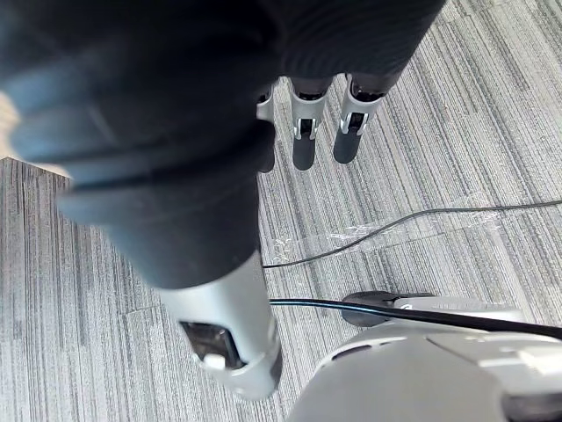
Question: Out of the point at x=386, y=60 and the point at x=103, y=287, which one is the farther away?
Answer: The point at x=103, y=287.

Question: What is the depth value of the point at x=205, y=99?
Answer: 4.5 centimeters.

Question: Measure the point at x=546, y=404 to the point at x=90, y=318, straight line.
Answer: 92.2 centimeters.

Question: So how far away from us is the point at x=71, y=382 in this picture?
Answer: 74.2 centimeters.

